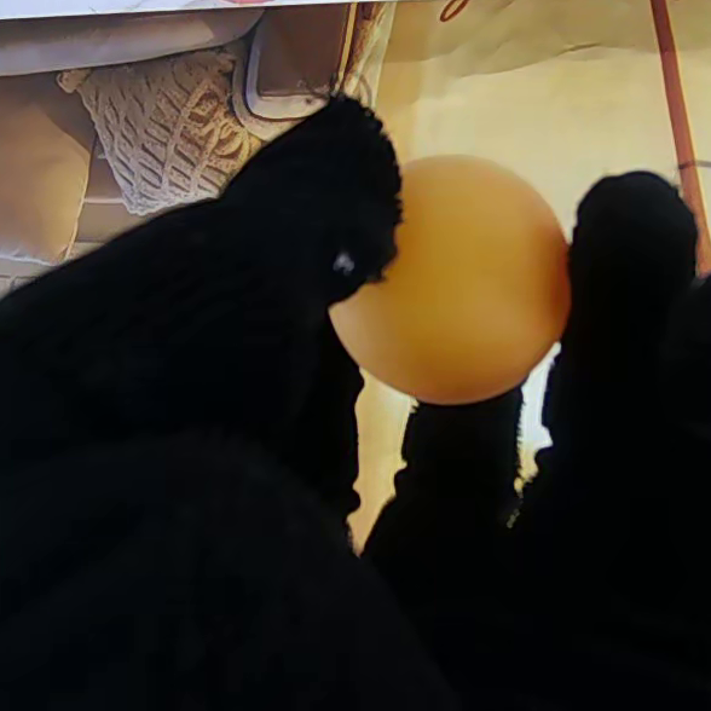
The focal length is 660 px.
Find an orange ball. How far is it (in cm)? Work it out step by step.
Position in the image: (449, 328)
Edge pixels: (410, 393), (520, 178)
Apparent span = √((520 − 410)² + (393 − 178)²) = 242 px
True span ≈ 4.2 cm
Distance = focal length × true span ÷ apparent span = 660 × 4.2 ÷ 242 = 11.5 cm
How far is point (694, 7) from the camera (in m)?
0.51
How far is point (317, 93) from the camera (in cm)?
59.6
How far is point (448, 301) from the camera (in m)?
0.11
